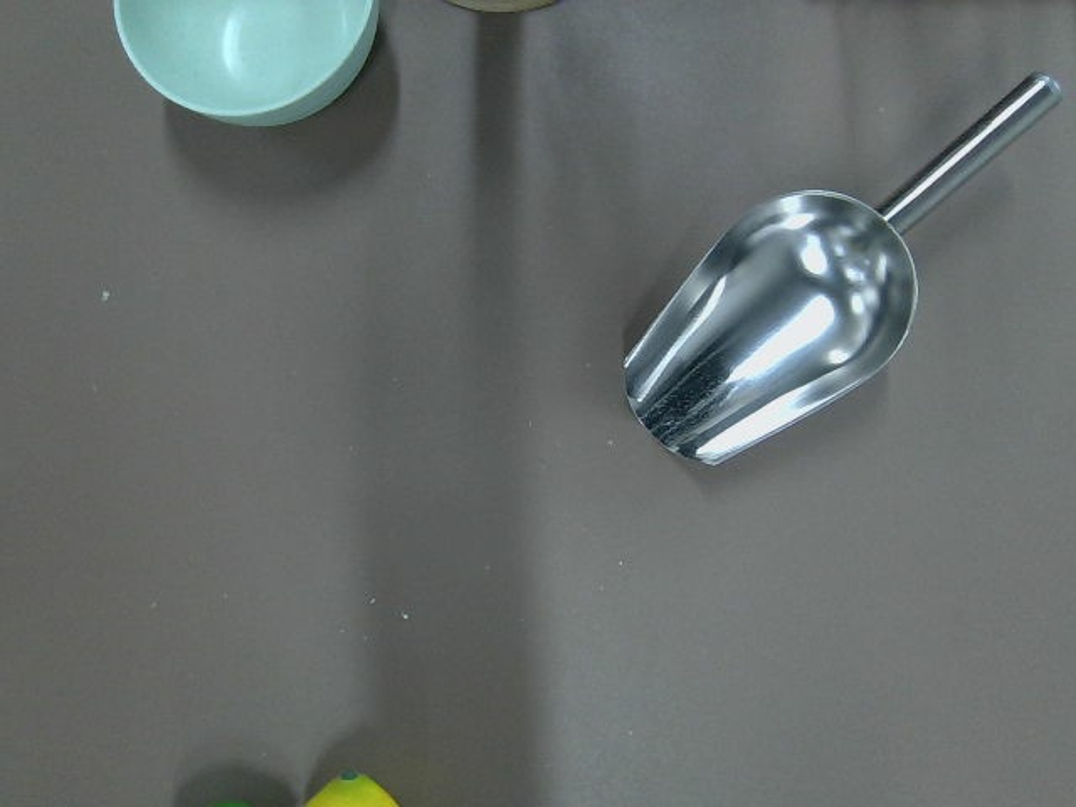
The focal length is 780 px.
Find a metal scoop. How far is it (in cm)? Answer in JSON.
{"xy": [797, 306], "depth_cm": 38.7}
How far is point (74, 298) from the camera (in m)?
0.44
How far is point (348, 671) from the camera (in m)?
0.42
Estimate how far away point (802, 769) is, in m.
0.40
